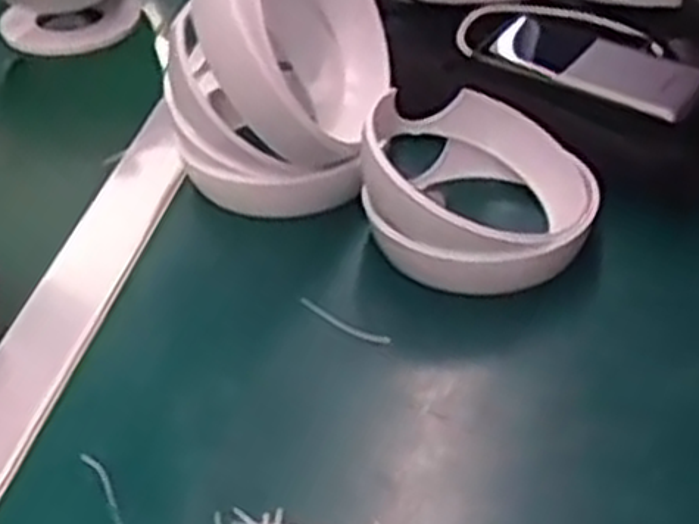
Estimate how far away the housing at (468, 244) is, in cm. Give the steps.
Edges: (361, 195), (601, 195)
Real span ≈ 11.8 cm
Span in the image = 601 - 361 = 240 px
Focal length ≈ 1080 px
Distance = focal length * real span / span in the image = 1080 * 11.8 / 240 = 53.1 cm
